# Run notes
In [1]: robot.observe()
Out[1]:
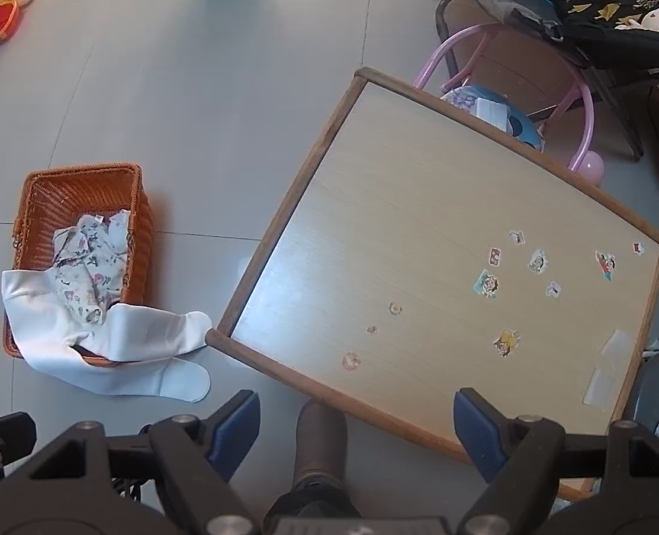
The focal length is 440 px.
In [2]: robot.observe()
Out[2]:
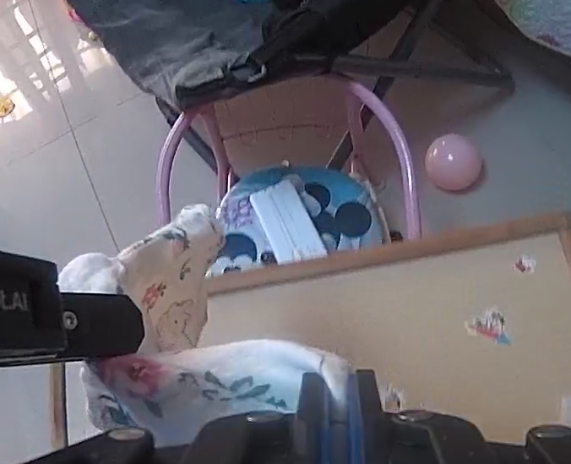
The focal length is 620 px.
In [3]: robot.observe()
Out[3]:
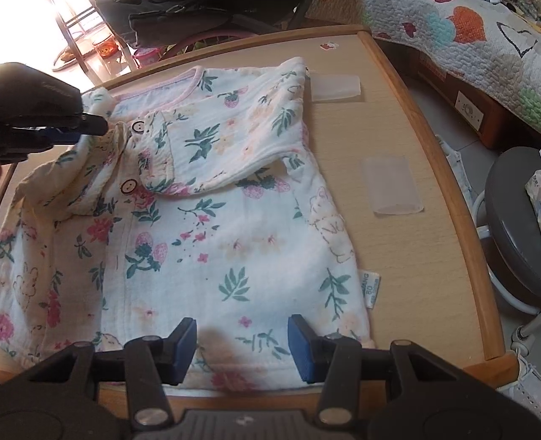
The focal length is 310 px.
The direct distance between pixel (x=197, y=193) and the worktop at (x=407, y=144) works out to 16.2 cm.
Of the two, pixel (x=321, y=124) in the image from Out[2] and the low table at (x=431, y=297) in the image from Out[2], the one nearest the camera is the low table at (x=431, y=297) in the image from Out[2].
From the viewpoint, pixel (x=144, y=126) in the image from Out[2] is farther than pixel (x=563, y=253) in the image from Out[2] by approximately 75.5 cm.
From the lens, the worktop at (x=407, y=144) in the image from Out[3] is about 22.1 cm away.
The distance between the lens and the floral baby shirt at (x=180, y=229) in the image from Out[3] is 20.6 cm.
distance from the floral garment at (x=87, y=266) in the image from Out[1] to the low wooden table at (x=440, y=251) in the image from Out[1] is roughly 74.1 cm
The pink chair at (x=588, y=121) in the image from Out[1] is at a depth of 70.6 cm.
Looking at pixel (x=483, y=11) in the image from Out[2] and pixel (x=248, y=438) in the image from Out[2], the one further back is pixel (x=483, y=11) in the image from Out[2].
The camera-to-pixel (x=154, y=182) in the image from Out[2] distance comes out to 119.1 cm.
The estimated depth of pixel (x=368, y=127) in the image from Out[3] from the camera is 23.6 cm.
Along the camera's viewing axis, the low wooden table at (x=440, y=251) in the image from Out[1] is 47.5 cm out.
